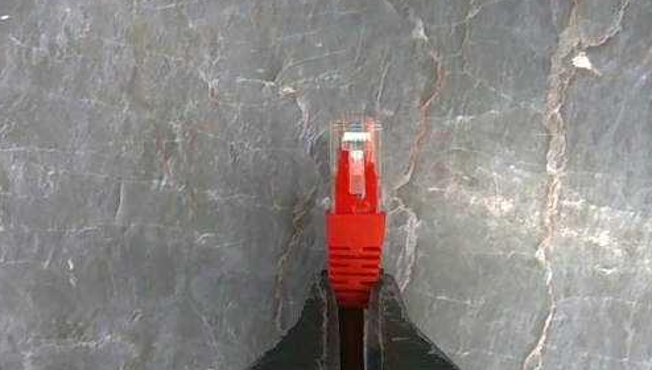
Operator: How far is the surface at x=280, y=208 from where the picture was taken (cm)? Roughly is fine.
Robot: 16 cm
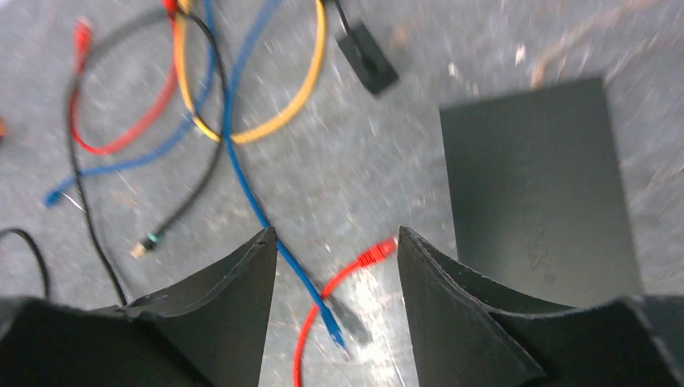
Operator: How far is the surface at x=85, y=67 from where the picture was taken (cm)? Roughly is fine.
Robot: 48 cm
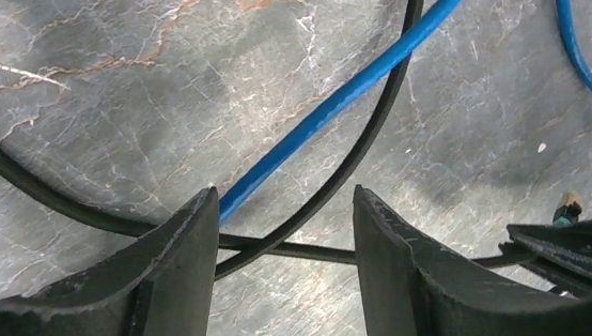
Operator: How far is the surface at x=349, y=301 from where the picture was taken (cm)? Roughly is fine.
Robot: 27 cm
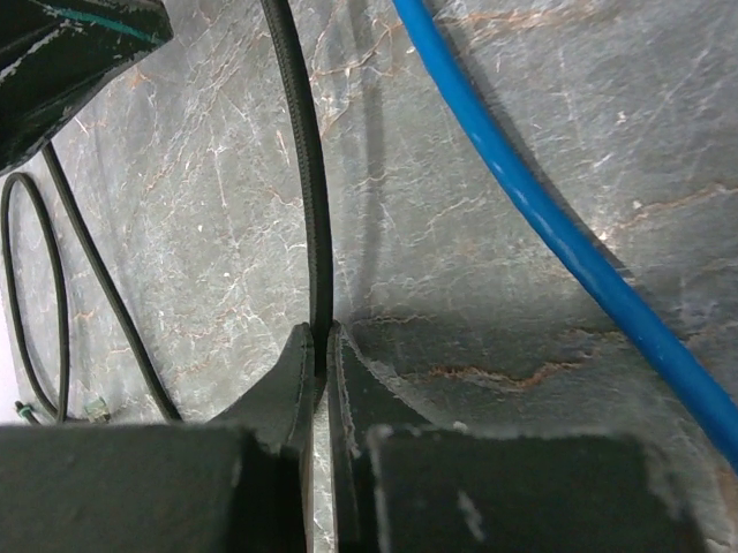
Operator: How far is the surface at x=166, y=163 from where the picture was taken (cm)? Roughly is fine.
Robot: 22 cm
